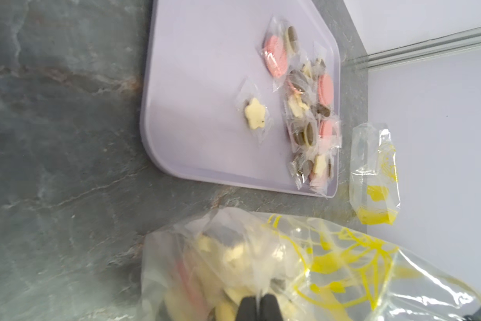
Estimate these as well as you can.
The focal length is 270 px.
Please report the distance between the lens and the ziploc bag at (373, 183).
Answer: 54.1 cm
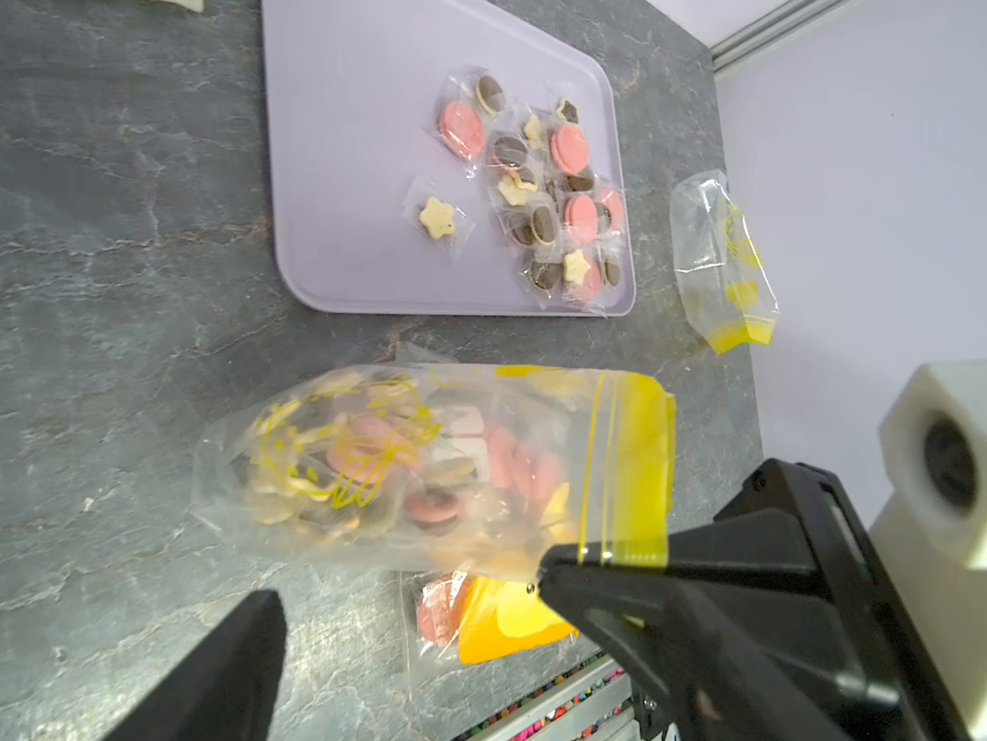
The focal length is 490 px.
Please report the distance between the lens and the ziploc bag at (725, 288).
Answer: 57.2 cm
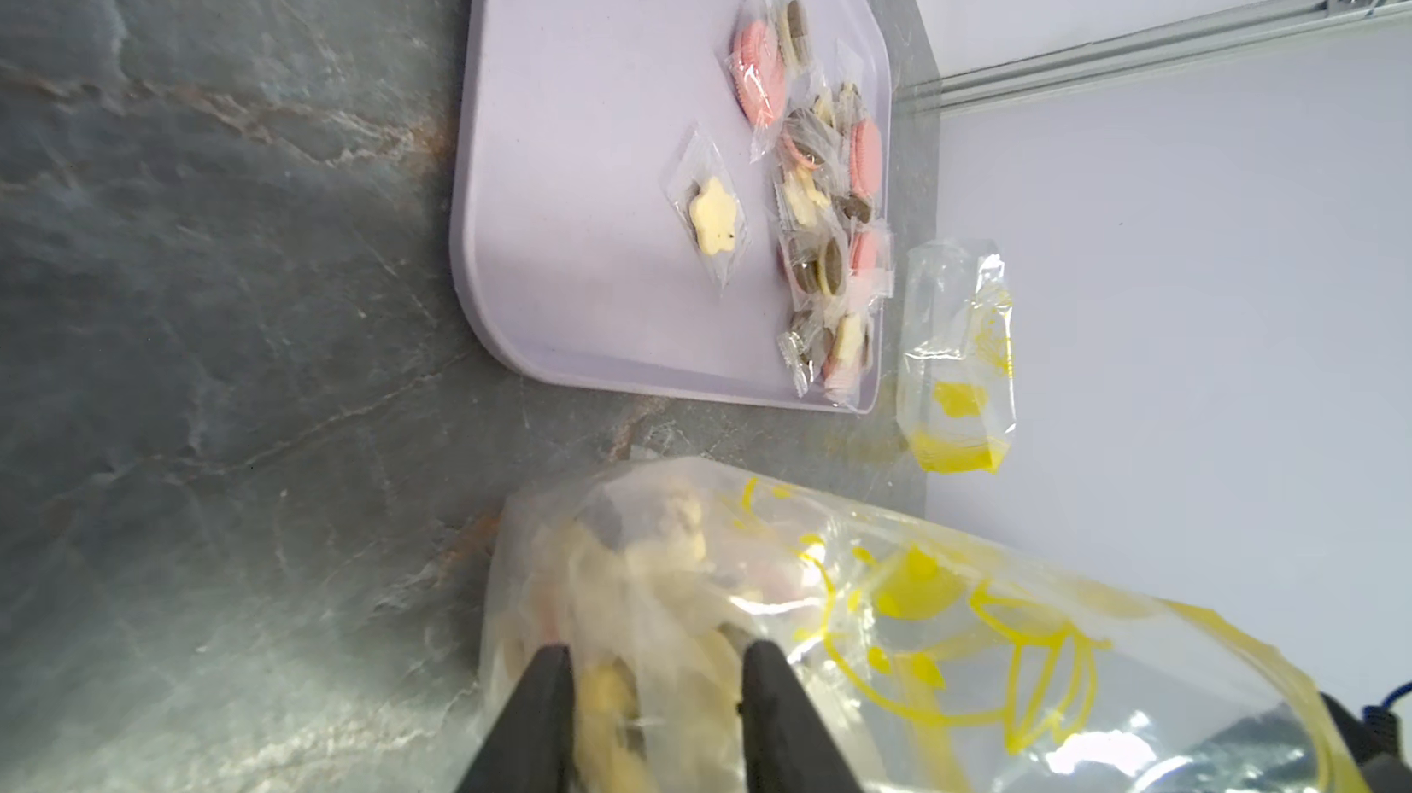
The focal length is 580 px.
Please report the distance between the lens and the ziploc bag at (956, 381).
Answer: 51.7 cm
